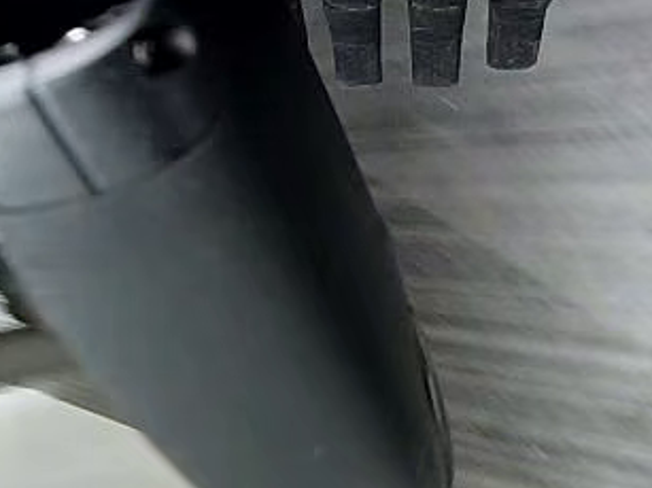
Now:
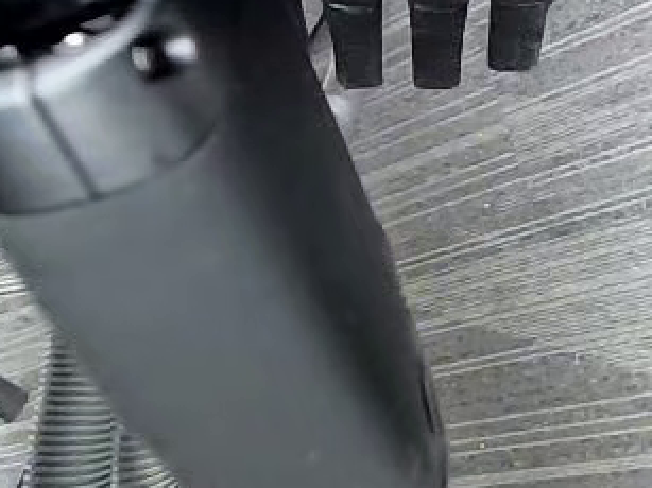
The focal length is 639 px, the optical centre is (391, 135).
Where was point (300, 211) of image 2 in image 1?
on the gripper
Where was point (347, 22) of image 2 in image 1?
on the gripper
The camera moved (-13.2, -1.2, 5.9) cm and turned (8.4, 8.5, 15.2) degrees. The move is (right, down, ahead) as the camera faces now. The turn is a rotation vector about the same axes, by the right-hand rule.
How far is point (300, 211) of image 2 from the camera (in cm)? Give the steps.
In image 1: it moves with the camera, so can't triangulate
Estimated depth ≈ 6.3 cm
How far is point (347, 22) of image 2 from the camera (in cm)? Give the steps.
In image 1: it moves with the camera, so can't triangulate
Estimated depth ≈ 13.8 cm
